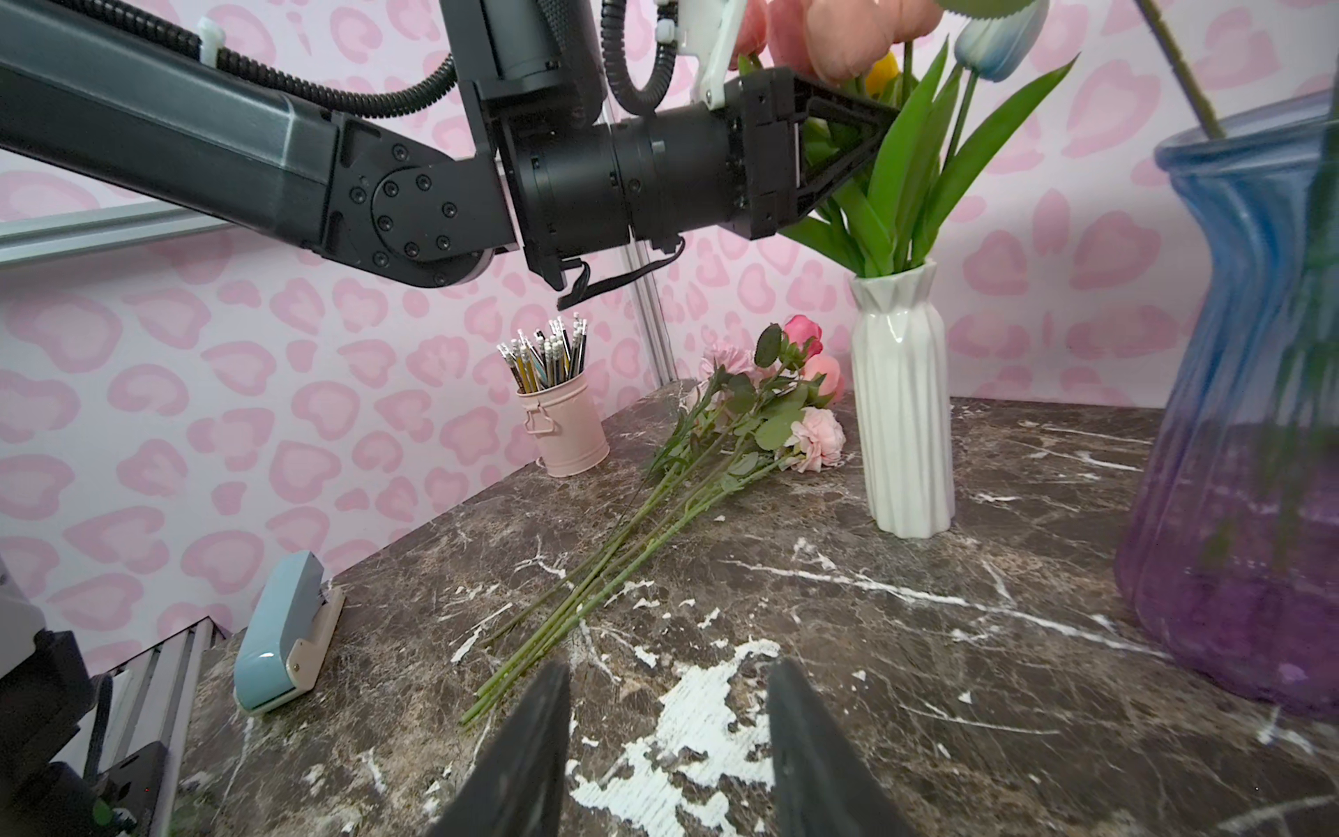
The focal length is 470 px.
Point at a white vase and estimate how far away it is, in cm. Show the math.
Location: (904, 434)
Edges: (892, 275), (914, 538)
Size in the image = √((914 − 892)² + (538 − 275)²) = 264 px
Real size ≈ 17.9 cm
Depth = focal length × real size ÷ size in the image = 470 × 17.9 ÷ 264 = 31.9 cm
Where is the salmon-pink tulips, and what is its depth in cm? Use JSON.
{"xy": [842, 36], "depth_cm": 23.9}
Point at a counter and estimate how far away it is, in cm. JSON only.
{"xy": [978, 615], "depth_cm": 28.0}
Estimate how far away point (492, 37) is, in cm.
20.9
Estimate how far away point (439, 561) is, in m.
0.515
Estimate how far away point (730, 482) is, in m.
0.467
